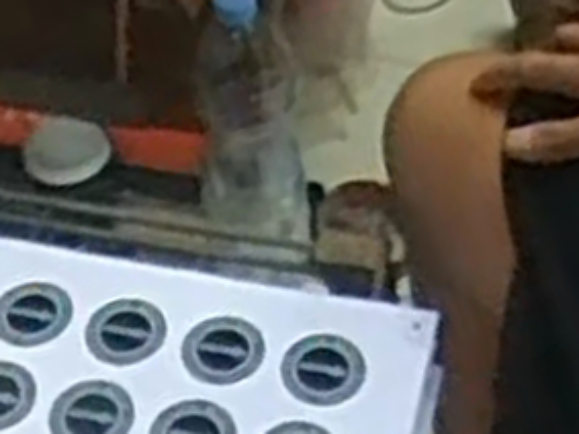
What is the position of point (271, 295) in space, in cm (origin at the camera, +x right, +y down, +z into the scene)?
(-1.0, 4.4, 86.8)

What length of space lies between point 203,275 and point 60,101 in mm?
482

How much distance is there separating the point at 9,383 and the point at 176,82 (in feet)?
1.723

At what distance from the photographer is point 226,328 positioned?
2.797 ft

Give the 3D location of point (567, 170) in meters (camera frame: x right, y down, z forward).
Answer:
(0.136, -0.023, 0.752)

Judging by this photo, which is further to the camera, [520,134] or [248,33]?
[248,33]

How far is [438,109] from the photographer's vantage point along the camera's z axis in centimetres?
87.3

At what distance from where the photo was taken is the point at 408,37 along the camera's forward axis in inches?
64.32

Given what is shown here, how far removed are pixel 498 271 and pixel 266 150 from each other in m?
0.420

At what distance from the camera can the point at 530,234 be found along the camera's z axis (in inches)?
29.74

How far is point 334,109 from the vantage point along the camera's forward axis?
1528 millimetres

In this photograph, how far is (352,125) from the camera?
1530 mm

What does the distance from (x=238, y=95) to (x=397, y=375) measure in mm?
448

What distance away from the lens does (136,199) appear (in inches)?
55.03

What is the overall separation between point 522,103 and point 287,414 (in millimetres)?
204

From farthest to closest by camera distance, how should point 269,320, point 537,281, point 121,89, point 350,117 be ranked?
point 350,117 > point 121,89 > point 269,320 > point 537,281

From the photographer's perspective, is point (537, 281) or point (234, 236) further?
point (234, 236)

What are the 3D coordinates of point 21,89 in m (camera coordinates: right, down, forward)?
(-0.235, -0.112, 1.335)

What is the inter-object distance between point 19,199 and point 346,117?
35.3 centimetres

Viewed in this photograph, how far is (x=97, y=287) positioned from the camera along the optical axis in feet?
2.877

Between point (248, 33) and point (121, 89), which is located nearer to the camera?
point (248, 33)

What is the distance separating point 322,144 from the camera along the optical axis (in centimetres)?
152.8

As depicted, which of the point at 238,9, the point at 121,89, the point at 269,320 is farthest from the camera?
the point at 121,89
